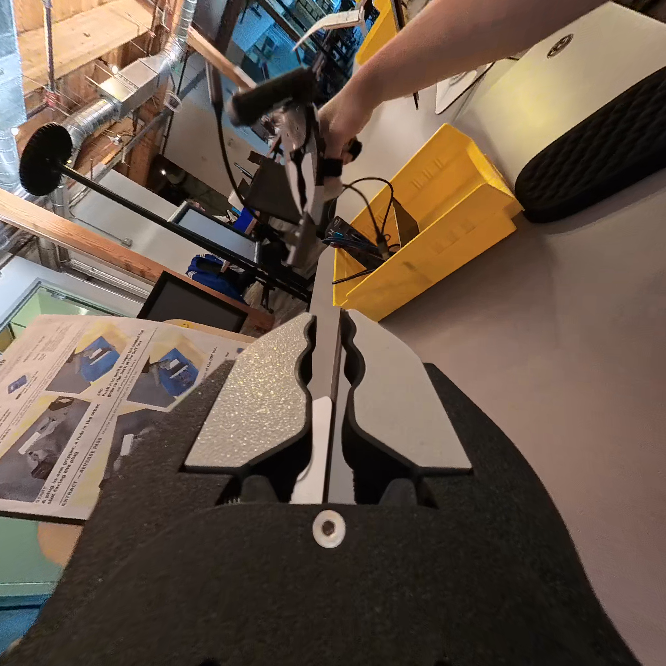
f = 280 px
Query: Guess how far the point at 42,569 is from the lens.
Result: 4480 millimetres
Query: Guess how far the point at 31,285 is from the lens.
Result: 3179 millimetres
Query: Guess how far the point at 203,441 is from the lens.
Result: 68 millimetres
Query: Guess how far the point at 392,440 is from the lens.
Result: 69 millimetres
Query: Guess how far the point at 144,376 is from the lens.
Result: 431 millimetres
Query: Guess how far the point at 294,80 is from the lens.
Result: 347 millimetres
